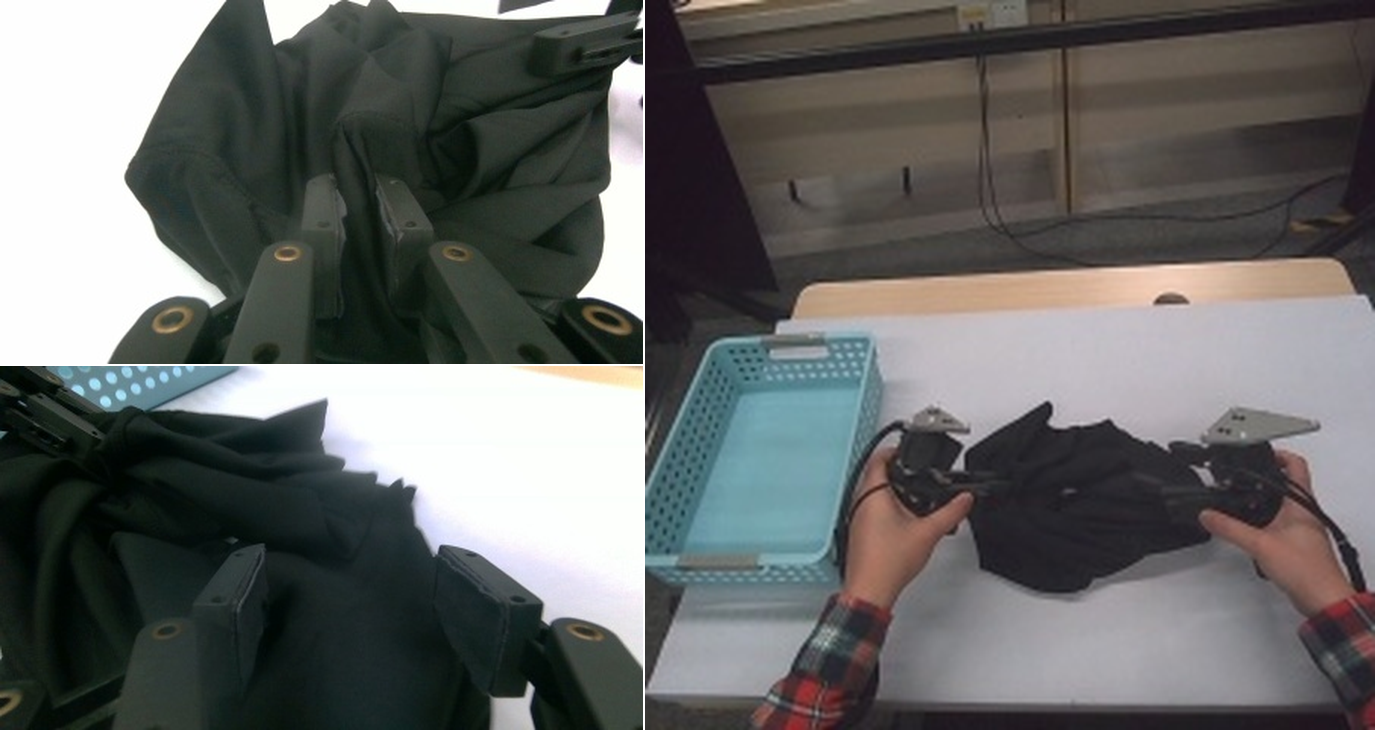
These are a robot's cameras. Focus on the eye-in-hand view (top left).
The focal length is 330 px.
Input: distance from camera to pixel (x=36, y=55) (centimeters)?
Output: 17.1
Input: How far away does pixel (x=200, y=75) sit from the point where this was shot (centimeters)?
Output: 15.1
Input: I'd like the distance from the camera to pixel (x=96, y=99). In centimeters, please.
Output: 17.1
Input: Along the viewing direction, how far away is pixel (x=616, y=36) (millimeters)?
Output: 187
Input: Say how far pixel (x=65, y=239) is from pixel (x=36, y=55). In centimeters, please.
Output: 10.4
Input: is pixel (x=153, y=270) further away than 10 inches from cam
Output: no
